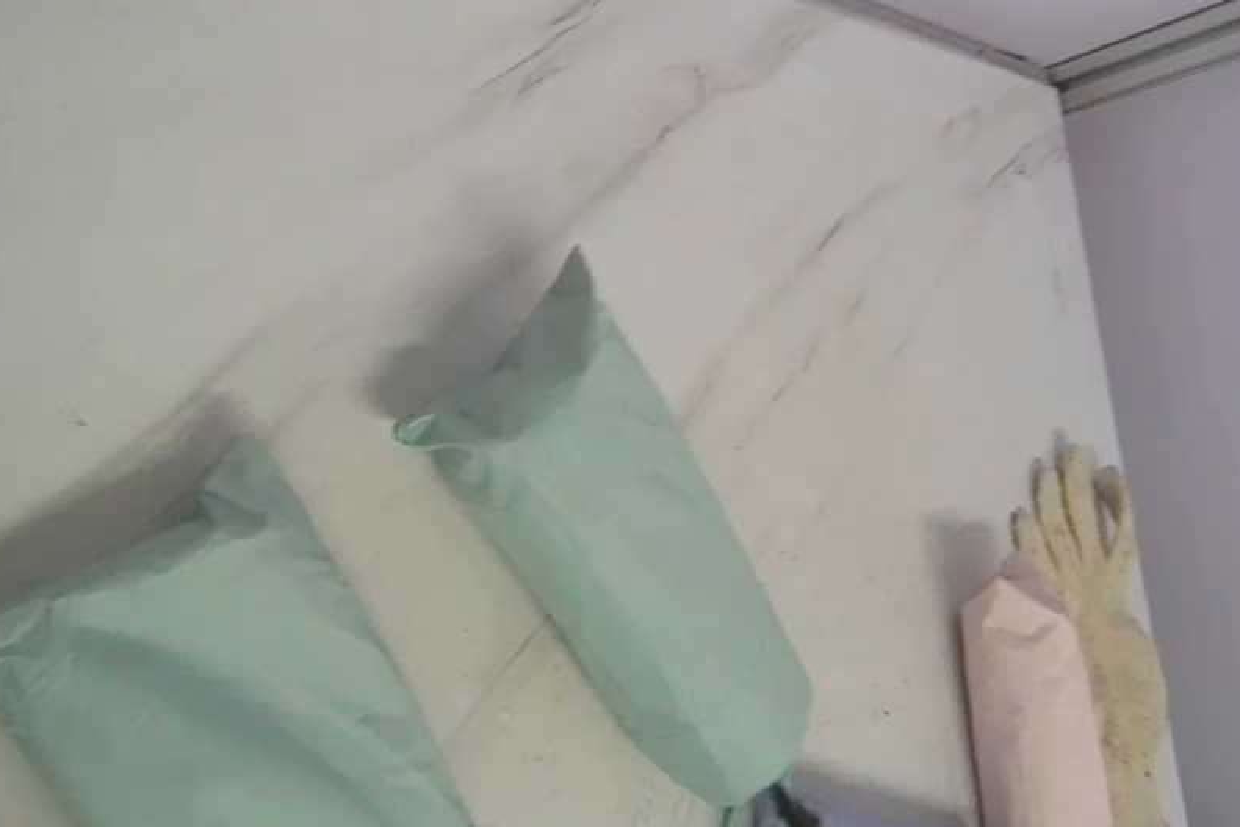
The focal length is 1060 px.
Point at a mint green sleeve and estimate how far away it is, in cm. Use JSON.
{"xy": [555, 447], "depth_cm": 32.0}
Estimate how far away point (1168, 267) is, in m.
0.739
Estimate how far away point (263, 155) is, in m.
0.319
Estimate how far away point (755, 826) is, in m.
0.405
